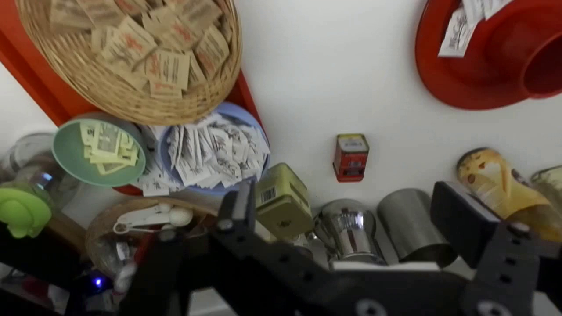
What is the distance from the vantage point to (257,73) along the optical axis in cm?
45.2

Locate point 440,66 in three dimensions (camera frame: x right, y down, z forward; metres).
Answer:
(0.219, -0.128, 0.444)

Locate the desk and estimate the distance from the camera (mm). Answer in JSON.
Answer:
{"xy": [307, 52], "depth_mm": 436}

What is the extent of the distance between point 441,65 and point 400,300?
0.440 metres

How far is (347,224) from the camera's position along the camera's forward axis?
588 mm

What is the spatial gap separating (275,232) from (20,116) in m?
0.439

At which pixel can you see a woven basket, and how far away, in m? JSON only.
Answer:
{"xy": [154, 111], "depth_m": 0.443}

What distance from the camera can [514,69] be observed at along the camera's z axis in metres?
0.387

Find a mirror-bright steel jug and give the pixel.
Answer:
(351,228)

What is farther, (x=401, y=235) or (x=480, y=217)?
(x=401, y=235)

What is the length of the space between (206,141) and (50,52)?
21.7 cm

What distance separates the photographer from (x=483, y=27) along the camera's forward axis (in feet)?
1.380

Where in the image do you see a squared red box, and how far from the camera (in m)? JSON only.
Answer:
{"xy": [351, 158], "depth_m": 0.501}

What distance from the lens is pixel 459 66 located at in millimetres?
451

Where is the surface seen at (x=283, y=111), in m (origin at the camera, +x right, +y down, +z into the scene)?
(0.003, -0.074, 0.492)

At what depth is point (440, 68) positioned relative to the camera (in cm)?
44.5

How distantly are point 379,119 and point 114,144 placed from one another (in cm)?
42.1

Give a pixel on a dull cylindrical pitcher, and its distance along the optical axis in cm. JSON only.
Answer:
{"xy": [408, 224], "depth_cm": 56.7}

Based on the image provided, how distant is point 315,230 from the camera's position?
2.075 ft

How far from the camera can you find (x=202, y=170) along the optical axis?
0.517 meters

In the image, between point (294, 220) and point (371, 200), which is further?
point (371, 200)

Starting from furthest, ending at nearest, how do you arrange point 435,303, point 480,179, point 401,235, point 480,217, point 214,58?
point 401,235, point 480,179, point 214,58, point 480,217, point 435,303
